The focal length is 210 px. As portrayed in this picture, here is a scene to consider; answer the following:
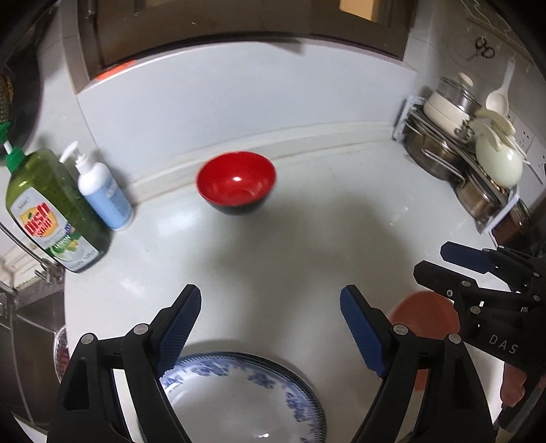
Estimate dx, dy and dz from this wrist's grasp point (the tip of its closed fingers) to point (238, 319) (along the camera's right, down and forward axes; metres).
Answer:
(-0.040, 0.075, 0.113)

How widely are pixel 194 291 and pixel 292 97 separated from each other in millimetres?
367

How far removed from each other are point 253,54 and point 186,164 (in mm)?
223

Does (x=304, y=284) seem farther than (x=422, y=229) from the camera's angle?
No

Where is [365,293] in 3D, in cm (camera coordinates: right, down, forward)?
(13.5, 8.8, 26.6)

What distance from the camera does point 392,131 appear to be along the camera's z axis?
497mm

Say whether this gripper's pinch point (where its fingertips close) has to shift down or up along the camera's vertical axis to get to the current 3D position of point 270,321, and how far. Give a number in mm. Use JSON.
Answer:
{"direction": "down", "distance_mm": 78}

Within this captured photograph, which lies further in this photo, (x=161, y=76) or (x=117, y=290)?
(x=117, y=290)

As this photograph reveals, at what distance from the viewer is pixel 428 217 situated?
35.2cm

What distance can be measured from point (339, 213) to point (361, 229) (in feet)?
0.156

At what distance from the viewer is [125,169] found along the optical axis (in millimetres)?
291

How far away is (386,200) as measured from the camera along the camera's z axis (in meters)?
0.370

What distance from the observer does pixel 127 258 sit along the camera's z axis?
11.00 inches

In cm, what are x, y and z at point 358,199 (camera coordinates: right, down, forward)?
(16.3, -5.9, 36.5)

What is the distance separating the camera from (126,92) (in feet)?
0.638

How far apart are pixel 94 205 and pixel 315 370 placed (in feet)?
1.270

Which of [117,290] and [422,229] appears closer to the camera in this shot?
[117,290]

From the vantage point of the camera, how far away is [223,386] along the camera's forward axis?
0.183 m

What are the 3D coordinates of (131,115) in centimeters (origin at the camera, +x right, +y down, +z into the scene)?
(-20.9, -17.4, 22.7)

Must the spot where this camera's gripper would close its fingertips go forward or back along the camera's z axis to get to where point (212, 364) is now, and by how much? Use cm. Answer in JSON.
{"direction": "forward", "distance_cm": 5.9}

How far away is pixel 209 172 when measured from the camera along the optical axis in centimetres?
31.6

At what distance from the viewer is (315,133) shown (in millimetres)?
410

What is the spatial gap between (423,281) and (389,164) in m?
0.419

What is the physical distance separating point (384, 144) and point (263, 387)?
61.8 centimetres

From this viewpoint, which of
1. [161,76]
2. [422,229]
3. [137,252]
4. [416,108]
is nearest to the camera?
[161,76]

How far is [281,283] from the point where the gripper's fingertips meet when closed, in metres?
0.147

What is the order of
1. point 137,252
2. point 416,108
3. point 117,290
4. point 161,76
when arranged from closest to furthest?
point 161,76
point 117,290
point 137,252
point 416,108
